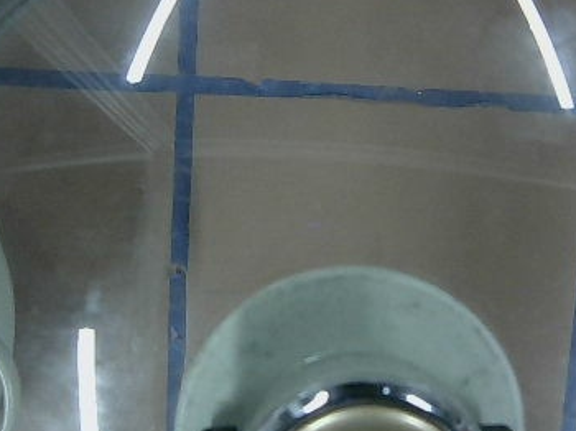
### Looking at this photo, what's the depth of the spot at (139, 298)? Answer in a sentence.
The spot at (139, 298) sits about 44.3 centimeters away.

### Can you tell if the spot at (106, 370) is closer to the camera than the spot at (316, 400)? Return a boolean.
False

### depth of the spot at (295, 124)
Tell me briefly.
42.5 centimeters, roughly.

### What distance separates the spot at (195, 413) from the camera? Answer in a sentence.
It's roughly 15.7 centimeters from the lens.

